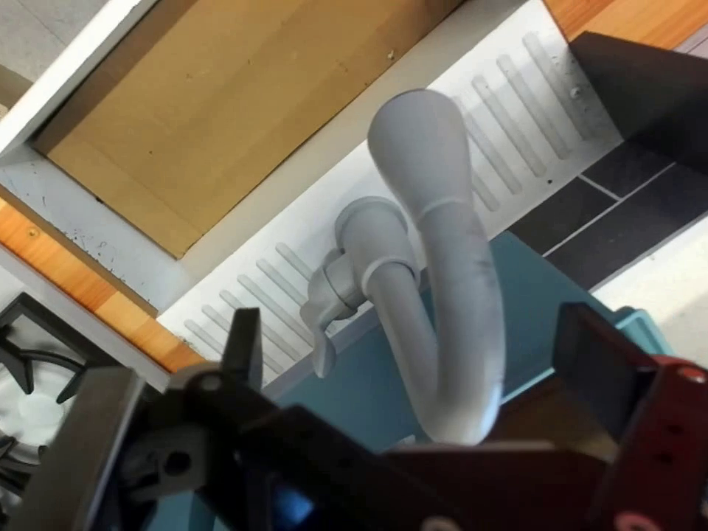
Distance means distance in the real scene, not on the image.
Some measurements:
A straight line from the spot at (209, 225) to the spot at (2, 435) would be 23.1 cm long.
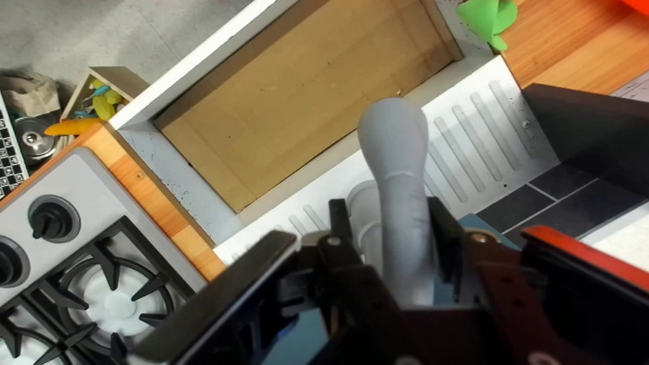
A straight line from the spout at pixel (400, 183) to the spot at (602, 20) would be 28.6 cm long.
